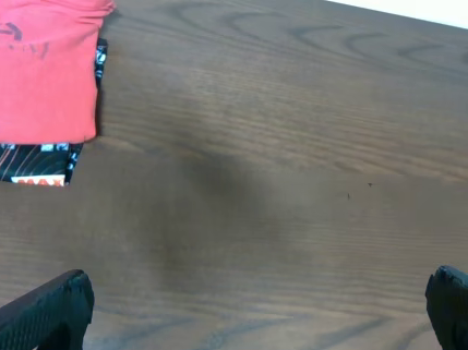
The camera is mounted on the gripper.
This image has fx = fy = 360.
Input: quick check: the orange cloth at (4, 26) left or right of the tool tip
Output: Relative to my fingers, the orange cloth at (4, 26) is on my left.
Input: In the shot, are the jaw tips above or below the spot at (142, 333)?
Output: The jaw tips appear above the spot at (142, 333) in the shot.
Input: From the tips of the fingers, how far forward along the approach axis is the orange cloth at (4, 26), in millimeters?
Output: The forward distance from the fingertips along the gripper's axis to the orange cloth at (4, 26) is 337 mm.
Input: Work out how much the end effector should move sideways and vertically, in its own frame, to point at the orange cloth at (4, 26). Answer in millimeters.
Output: The alignment correction needed for the orange cloth at (4, 26) in the tool frame is 281 mm left and 36 mm up.
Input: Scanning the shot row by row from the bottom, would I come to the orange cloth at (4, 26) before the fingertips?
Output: No.
